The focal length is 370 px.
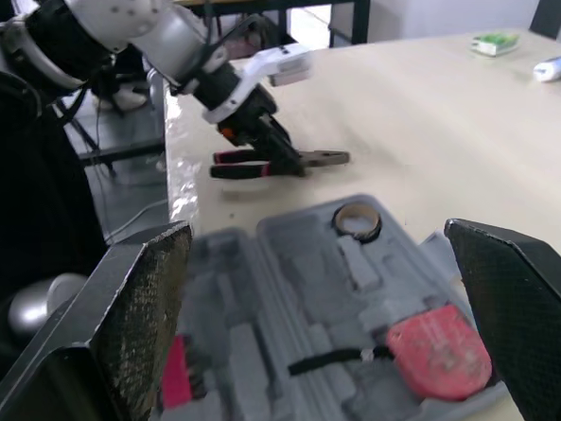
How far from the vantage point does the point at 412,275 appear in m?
0.290

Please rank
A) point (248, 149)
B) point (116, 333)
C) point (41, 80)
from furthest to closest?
point (248, 149) > point (41, 80) > point (116, 333)

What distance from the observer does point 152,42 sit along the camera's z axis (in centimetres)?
32.5

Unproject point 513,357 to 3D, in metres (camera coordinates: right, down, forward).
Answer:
(0.047, 0.030, 0.073)

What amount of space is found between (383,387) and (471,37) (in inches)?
33.41

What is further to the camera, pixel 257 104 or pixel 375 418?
pixel 257 104

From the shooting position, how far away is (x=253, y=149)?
44.0cm

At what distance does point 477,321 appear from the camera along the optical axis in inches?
3.49

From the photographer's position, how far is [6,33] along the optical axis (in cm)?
30.9

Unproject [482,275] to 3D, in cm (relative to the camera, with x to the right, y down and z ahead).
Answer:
(4.7, 1.5, 8.4)

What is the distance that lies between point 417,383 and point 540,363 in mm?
178

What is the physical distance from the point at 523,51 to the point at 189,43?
71.7cm

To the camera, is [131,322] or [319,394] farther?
[319,394]

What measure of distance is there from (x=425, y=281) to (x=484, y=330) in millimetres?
212

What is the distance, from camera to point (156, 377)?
74mm

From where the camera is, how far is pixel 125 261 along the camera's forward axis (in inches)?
2.68

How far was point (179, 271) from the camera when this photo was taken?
0.299 feet

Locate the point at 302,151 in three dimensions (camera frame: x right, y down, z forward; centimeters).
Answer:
(2.4, -6.7, 42.4)

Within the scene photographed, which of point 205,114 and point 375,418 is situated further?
point 205,114

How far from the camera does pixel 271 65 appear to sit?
355 mm

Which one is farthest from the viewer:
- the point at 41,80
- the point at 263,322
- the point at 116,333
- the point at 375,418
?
the point at 41,80

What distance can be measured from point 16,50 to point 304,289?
0.310 meters

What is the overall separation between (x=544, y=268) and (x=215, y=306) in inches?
9.29
